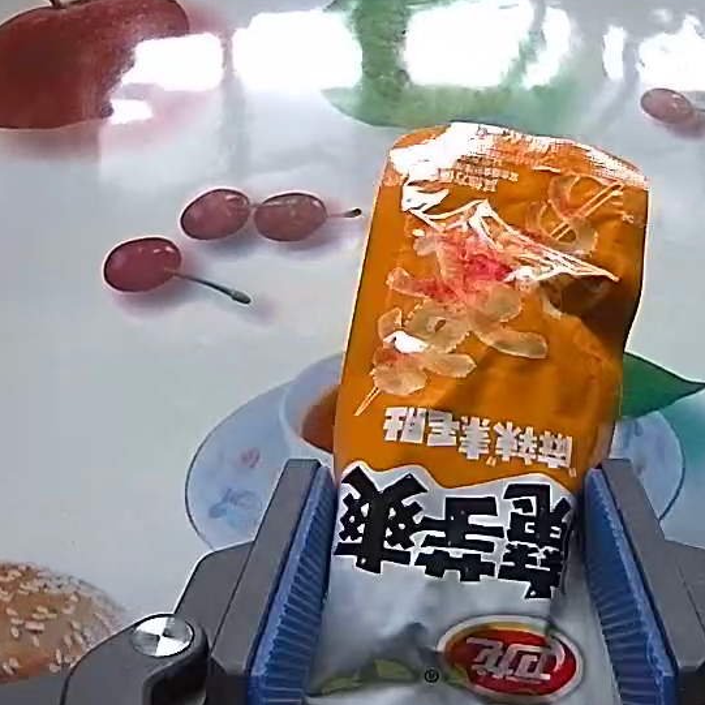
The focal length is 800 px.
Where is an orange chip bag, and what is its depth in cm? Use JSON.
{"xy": [459, 660], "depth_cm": 10.6}
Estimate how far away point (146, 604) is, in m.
0.15
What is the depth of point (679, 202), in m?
0.23
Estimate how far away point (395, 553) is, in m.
0.11
